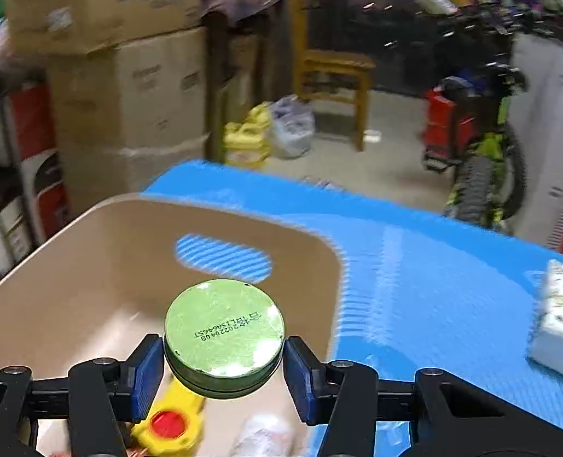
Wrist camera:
Prompt: From the camera's point of view, is the surface at column 389, row 302 more than 230 mm away?
A. Yes
B. No
Response: A

Prompt: i need the depth for the surface at column 445, row 316
A. 1244 mm
B. 581 mm
C. 850 mm
D. 397 mm
Response: D

Prompt: camera-to-surface at column 124, row 119 minus camera-to-surface at column 94, row 276?
A. 286 mm
B. 556 mm
Response: B

Prompt: Looking at this photo, what's the depth of the surface at column 37, row 268?
A. 416 mm
B. 244 mm
Response: B

Prompt: What depth would a depth sensor at the camera report for the surface at column 477, row 117?
A. 916 mm
B. 1312 mm
Response: B

Prompt: Let me know the depth of the surface at column 385, row 53.
A. 2870 mm
B. 1344 mm
C. 6127 mm
Response: A

